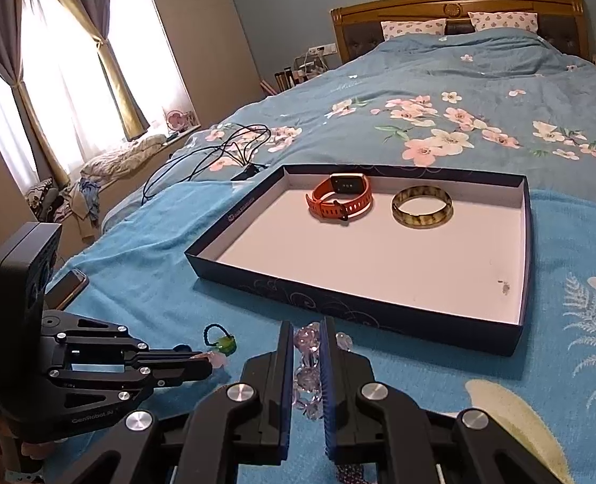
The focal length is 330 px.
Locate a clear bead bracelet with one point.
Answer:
(306, 379)

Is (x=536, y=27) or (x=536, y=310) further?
(x=536, y=27)

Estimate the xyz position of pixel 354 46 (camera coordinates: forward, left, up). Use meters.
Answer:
(2.054, -0.407, 1.431)

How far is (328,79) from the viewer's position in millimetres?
1501

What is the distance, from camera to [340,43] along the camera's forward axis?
2.108 m

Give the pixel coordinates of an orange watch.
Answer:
(340, 201)

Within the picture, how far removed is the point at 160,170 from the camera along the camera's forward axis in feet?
3.495

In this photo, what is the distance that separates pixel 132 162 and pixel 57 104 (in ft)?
2.671

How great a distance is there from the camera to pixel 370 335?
215 millimetres

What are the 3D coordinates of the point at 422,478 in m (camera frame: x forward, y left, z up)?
(0.047, -0.024, -0.045)

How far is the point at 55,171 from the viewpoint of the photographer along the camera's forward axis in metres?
1.820

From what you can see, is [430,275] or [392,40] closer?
[430,275]

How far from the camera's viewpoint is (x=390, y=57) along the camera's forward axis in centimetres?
149.4

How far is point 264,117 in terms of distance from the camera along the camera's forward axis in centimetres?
119.9

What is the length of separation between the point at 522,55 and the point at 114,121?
9.115 ft

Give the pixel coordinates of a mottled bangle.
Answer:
(422, 206)

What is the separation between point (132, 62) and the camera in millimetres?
2091

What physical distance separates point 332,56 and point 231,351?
2.596m

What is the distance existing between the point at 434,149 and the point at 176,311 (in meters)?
0.483

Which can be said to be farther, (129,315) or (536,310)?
(129,315)
